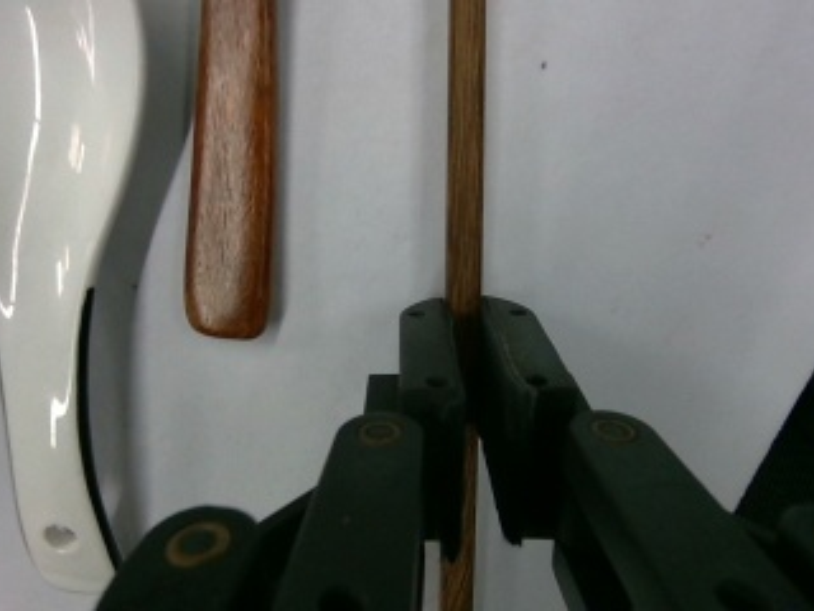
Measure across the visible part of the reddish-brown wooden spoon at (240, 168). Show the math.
Actual size ~ 1.4 cm
Edge pixels: (194, 167), (273, 170)
Size in pixels = sqrt((273 - 194)**2 + (170 - 167)**2) = 79 px
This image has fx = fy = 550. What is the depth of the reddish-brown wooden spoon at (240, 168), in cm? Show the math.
Distance = focal length * actual size / size in pixels = 550 * 1.4 / 79 = 9.7 cm
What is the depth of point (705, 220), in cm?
10.7
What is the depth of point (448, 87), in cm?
10.0
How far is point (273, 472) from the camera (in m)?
0.114
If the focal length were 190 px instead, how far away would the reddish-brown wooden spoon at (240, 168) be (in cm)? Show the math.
Distance = focal length * actual size / size in pixels = 190 * 1.4 / 79 = 3.4 cm
